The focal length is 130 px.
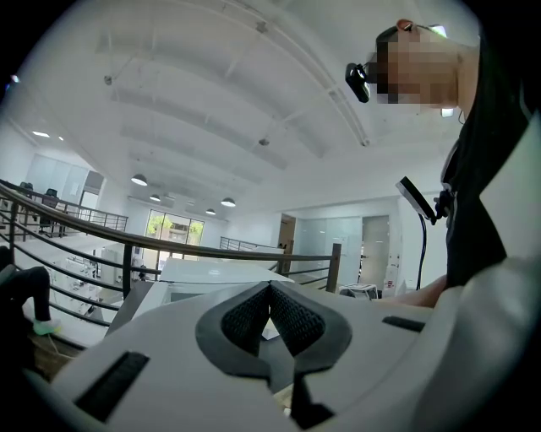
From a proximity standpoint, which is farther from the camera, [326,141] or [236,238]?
[236,238]

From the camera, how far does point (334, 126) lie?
7.390 ft

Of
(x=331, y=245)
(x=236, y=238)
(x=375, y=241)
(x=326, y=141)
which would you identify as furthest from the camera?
(x=236, y=238)

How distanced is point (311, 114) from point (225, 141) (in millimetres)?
2390

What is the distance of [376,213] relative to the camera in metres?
3.59

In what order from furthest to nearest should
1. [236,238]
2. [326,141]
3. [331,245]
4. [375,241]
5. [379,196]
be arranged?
[236,238]
[331,245]
[375,241]
[326,141]
[379,196]

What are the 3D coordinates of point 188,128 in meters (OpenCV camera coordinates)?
(-2.218, -2.404, 2.711)

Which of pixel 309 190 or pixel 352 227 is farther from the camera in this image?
pixel 352 227

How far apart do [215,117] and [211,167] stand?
2035 millimetres

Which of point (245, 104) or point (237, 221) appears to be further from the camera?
point (237, 221)

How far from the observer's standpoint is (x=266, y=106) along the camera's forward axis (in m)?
2.09

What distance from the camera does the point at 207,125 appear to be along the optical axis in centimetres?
266.4

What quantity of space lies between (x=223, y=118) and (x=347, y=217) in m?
4.91

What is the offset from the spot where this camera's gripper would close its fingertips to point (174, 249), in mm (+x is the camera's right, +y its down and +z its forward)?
(-792, 212, 775)

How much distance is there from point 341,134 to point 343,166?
76.4 cm

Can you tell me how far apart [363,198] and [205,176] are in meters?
5.37

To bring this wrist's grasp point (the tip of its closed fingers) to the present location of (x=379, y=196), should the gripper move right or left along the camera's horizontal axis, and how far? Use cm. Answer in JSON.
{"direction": "right", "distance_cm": 216.5}

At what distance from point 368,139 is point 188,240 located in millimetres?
7283

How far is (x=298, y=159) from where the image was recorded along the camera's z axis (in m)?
3.72

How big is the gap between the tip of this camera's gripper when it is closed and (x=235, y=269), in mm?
490

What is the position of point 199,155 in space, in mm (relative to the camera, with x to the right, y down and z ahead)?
(-2412, -2071, 3741)

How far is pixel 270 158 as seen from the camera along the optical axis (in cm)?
373.1

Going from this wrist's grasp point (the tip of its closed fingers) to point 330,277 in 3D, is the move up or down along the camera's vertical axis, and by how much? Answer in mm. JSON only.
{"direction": "down", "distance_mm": 1140}

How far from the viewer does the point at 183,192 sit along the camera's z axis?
540.7 centimetres

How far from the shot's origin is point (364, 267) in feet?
11.36

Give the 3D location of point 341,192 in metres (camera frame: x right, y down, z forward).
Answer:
(1.628, -0.561, 2.721)

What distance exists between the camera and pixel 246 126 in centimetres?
275.1
